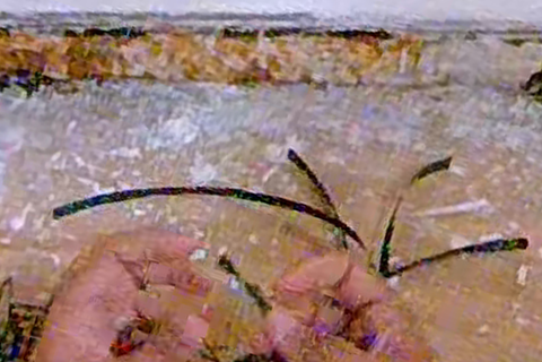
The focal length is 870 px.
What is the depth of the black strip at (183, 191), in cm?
56.8
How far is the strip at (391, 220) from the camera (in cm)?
55.4
